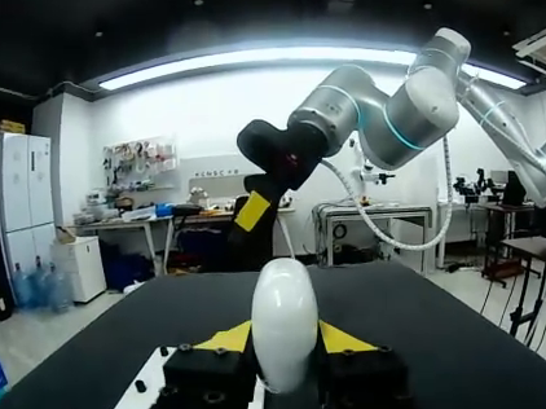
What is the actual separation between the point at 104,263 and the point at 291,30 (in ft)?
10.777

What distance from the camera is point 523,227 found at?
2474 mm

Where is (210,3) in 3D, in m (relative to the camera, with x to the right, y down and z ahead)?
(-0.747, -2.299, 2.435)

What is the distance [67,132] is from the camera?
2.793 m

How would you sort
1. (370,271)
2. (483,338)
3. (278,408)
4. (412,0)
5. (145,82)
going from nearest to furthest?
1. (278,408)
2. (483,338)
3. (370,271)
4. (412,0)
5. (145,82)

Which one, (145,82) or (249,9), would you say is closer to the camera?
(249,9)

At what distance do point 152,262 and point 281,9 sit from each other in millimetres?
3175

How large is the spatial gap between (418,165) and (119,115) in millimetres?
3862

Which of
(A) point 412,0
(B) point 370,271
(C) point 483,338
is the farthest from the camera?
(A) point 412,0

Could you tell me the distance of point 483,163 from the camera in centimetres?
291.5

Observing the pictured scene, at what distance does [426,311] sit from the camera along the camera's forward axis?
0.390 m

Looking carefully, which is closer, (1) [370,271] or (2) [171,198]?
(1) [370,271]

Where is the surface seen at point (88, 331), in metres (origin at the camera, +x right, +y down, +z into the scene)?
(-0.335, 0.219, 0.367)

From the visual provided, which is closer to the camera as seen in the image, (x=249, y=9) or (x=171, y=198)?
(x=249, y=9)

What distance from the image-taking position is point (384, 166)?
431 millimetres

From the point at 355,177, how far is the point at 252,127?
272.7cm

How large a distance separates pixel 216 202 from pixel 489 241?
10.626 ft

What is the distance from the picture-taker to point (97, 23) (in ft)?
7.732

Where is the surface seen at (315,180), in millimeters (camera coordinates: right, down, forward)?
(474, -273, 3066)

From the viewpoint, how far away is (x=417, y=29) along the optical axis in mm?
2450

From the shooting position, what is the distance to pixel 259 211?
11.27 inches

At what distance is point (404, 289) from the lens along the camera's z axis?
0.495 meters

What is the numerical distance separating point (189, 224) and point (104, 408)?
8.459ft
